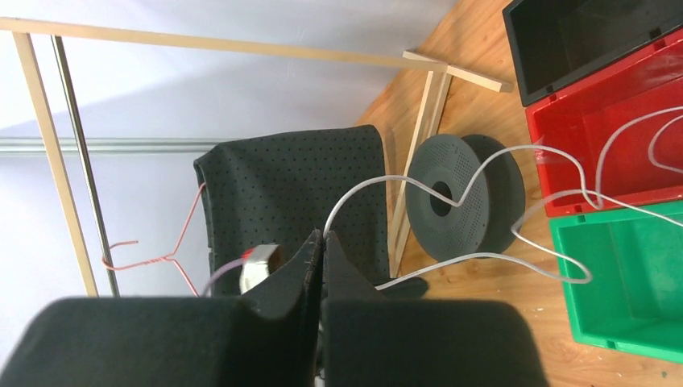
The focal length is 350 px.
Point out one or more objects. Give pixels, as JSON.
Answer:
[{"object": "wire", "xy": [346, 195]}]

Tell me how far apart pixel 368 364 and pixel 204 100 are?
0.804 meters

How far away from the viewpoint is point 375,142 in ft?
2.452

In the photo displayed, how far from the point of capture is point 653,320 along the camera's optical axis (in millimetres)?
332

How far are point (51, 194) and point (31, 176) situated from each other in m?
0.057

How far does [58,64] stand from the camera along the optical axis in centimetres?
40.5

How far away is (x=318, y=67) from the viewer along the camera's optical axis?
2.306 feet

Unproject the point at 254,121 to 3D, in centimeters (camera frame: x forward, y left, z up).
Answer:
(86.6, 21.0, 17.5)

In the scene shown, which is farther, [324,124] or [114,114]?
[324,124]

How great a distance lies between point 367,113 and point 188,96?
0.432 m

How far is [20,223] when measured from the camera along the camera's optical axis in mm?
770

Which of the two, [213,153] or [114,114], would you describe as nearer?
[213,153]

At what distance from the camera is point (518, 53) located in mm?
378

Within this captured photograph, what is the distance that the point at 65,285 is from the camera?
0.772 m

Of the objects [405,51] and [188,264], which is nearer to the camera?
[405,51]

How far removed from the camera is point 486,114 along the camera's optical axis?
1.730 ft

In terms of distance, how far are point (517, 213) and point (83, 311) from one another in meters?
0.511

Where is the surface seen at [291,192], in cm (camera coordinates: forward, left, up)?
(67.6, 9.0, -0.2)
